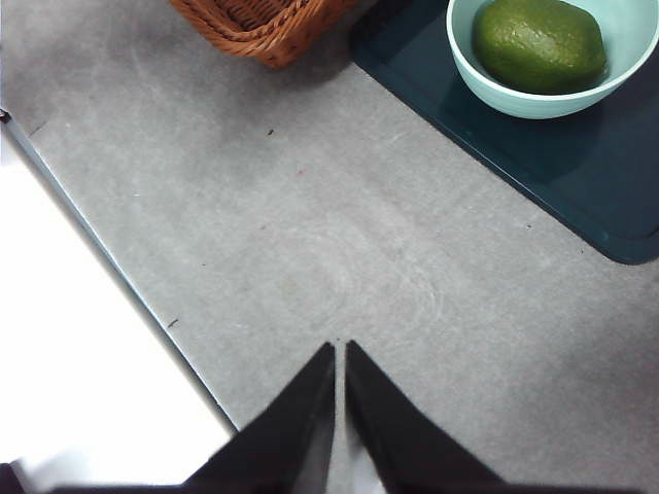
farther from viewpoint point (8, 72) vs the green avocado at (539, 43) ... Point (8, 72)
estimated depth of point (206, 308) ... 33 cm
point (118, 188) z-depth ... 37 cm
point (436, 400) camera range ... 28 cm
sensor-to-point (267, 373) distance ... 31 cm
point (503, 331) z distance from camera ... 29 cm
